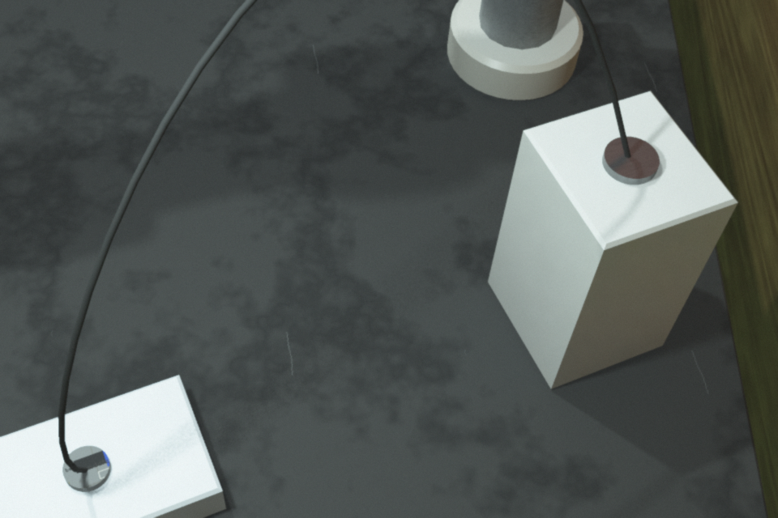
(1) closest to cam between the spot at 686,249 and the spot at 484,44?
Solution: spot at 686,249
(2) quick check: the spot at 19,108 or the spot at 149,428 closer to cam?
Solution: spot at 149,428
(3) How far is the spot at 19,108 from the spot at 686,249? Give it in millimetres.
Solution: 473
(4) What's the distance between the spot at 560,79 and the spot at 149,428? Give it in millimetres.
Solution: 393
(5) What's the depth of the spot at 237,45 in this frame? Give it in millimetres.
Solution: 794
